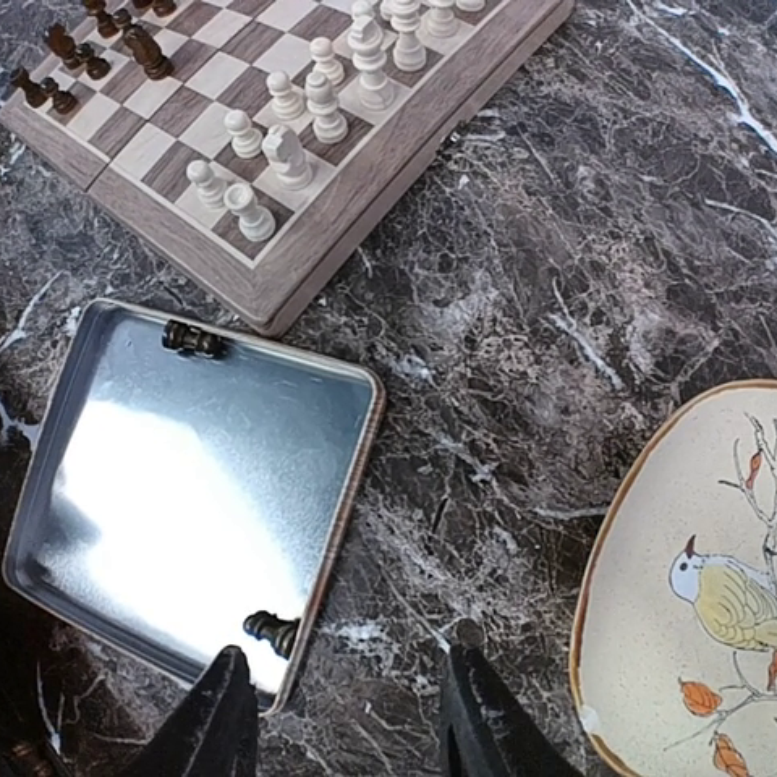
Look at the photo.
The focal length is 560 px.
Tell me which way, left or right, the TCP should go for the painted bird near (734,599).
Right

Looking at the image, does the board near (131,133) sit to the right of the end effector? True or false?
False

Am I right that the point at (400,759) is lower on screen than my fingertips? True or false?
True

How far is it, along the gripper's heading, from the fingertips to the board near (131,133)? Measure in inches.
10.0 in

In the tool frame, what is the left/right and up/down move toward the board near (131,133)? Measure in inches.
Left 4.9 in, up 3.9 in

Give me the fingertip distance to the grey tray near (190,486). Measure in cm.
18.3 cm

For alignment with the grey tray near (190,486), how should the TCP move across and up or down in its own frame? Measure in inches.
Left 3.0 in, down 2.6 in

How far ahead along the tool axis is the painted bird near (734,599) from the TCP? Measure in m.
0.076 m

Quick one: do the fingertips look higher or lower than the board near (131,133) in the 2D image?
Lower

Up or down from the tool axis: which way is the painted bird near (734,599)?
Down

